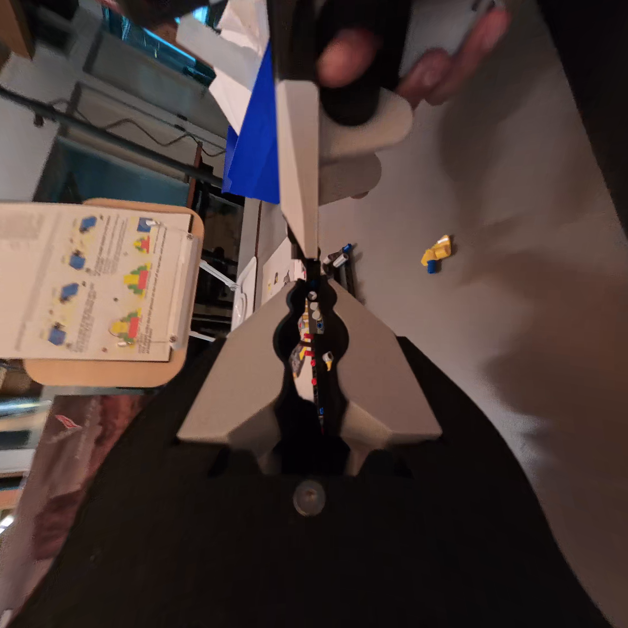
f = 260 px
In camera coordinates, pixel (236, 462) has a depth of 58 mm.
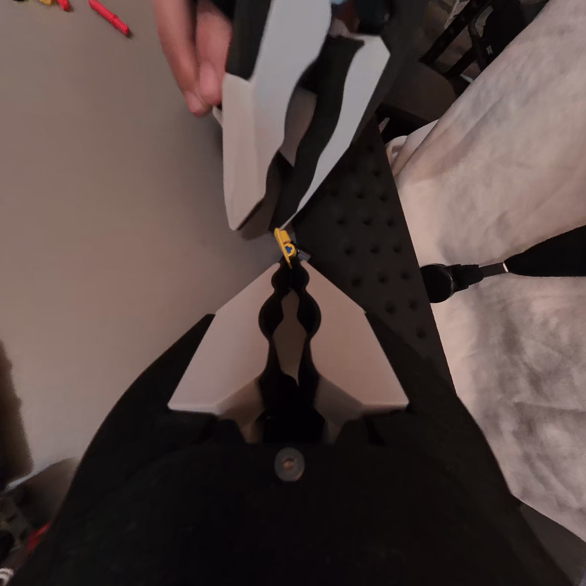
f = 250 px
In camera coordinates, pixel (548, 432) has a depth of 150 mm.
